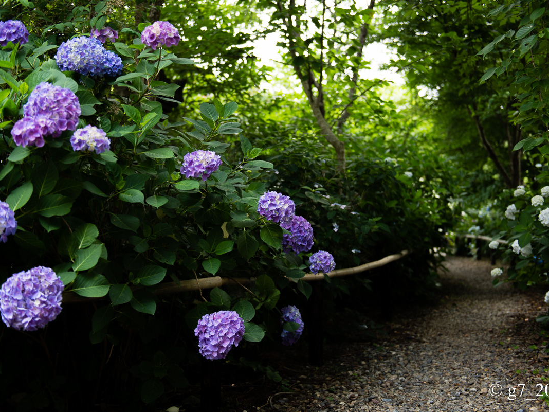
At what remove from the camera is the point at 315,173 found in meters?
3.17

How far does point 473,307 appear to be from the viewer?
4.32 metres

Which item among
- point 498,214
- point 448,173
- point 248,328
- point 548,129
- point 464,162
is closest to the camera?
point 248,328

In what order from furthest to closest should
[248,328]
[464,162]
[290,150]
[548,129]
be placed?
[464,162]
[290,150]
[548,129]
[248,328]

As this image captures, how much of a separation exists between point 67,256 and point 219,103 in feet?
2.83

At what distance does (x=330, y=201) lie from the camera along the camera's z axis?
3.03m

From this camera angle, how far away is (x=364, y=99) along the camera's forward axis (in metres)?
4.17

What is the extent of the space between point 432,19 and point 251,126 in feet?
6.81

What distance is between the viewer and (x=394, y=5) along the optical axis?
378 centimetres

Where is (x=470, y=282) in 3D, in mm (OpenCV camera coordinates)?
(2588, 1006, 5734)

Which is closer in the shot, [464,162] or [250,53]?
[250,53]

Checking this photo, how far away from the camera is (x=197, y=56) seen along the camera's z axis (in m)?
3.94

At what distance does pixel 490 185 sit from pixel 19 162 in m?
8.21

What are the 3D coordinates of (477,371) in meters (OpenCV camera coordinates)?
(1.24, 1.01, 2.64)

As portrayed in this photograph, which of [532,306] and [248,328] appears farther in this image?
[532,306]

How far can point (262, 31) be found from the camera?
358 cm

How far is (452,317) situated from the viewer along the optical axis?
13.2ft

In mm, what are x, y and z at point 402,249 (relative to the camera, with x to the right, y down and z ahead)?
(1225, 412, 4138)

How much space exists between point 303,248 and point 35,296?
1181 mm

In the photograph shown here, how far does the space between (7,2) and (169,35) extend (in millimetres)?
797

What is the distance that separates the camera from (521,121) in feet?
7.71

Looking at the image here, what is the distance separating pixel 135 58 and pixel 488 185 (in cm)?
789

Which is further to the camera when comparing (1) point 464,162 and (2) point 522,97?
(1) point 464,162
